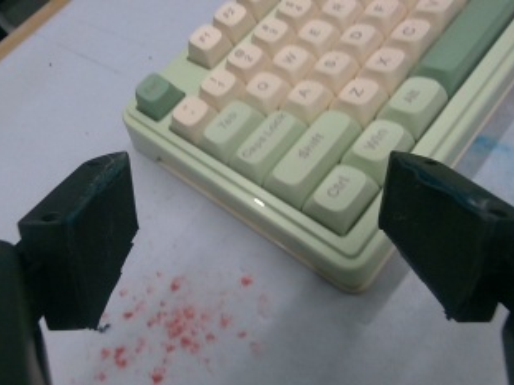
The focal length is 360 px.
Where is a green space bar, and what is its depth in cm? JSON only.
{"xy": [447, 63], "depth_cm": 13.5}
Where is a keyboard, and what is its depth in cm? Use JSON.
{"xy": [308, 86], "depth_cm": 15.0}
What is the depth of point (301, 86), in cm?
15.1
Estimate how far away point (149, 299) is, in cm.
15.7
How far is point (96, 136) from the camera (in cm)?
22.9
